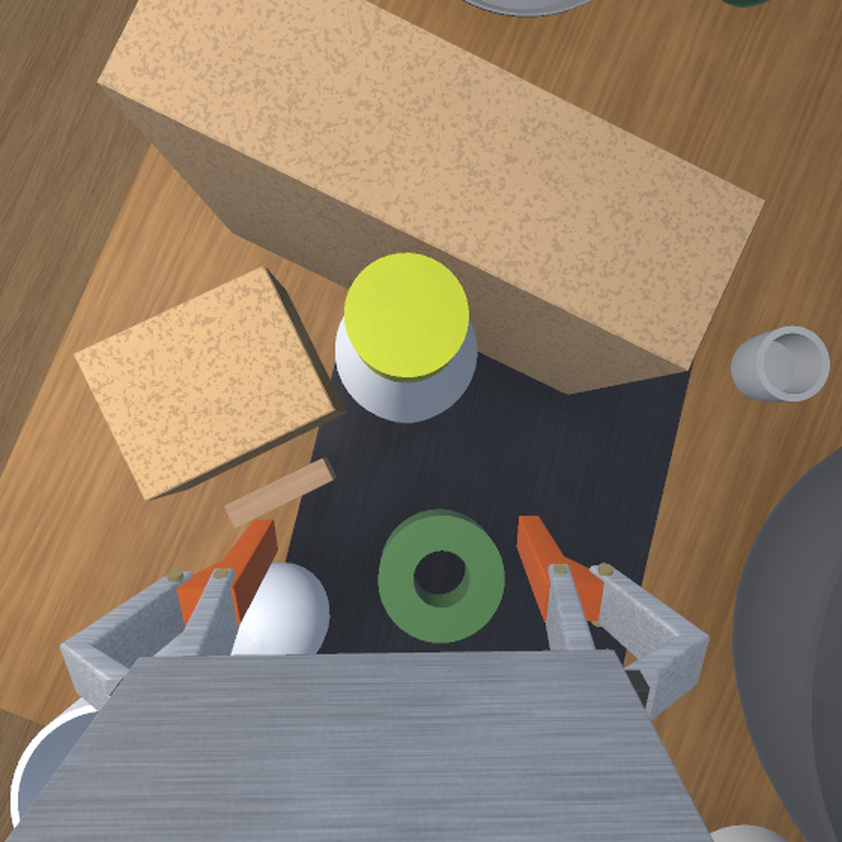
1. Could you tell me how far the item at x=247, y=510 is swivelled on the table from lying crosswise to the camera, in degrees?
about 26°
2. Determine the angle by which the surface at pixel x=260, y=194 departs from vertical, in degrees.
about 0°
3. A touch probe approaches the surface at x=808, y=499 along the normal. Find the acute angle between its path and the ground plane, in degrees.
about 13°
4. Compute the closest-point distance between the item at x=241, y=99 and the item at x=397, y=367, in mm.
about 11 mm
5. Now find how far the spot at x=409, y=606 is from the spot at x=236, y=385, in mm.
about 151 mm
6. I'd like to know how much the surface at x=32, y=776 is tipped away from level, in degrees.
about 90°
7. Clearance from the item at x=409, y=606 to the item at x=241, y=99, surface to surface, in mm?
about 93 mm
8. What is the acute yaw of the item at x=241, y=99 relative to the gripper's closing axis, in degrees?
about 26°
